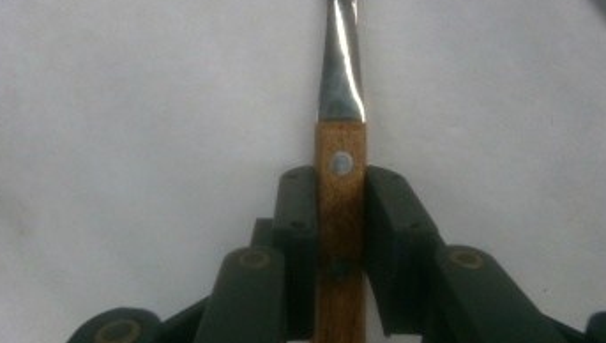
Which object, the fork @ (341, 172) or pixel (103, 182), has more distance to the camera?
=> pixel (103, 182)
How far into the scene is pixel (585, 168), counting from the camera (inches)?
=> about 4 inches
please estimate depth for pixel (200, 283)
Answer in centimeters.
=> about 12 centimeters
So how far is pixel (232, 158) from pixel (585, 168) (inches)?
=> about 4 inches
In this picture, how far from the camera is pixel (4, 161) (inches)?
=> about 5 inches
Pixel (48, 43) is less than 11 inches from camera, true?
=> yes
